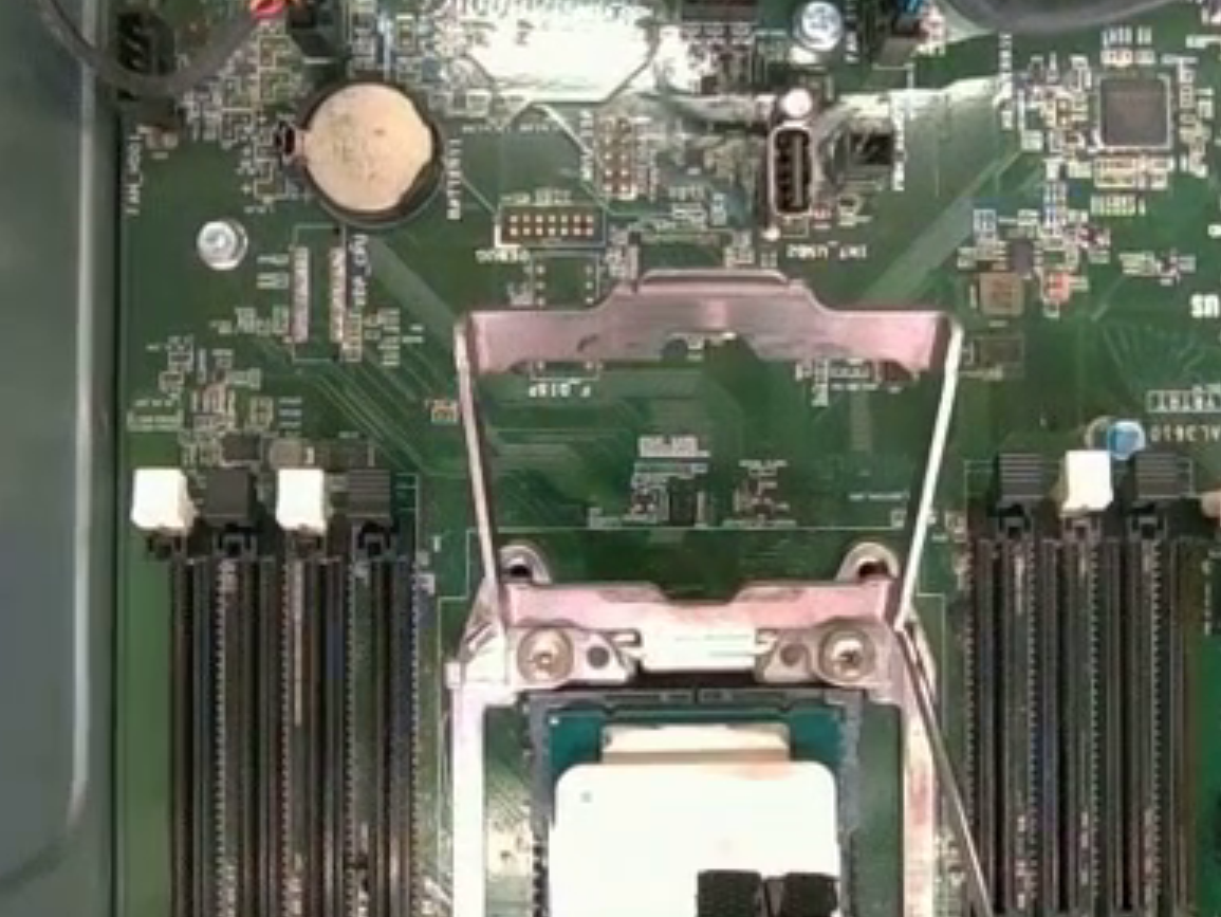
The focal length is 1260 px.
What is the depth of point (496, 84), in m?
0.200
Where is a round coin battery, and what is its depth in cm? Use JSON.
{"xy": [359, 147], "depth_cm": 19.3}
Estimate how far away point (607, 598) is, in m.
0.190
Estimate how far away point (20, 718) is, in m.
0.172
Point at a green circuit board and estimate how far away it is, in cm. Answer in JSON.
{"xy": [1178, 331], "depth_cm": 20.3}
